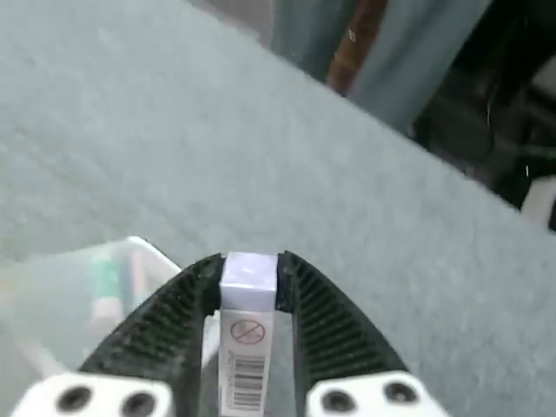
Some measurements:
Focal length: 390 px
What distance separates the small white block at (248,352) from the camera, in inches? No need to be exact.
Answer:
5 inches from the camera.
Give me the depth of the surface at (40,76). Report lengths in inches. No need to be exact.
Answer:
Looks like 17 inches.
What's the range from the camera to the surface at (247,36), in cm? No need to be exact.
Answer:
Close to 50 centimeters.
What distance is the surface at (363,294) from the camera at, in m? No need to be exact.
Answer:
Somewhere near 0.38 meters.
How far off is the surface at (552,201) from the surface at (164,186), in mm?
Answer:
About 1149 millimeters.
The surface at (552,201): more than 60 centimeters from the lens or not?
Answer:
yes
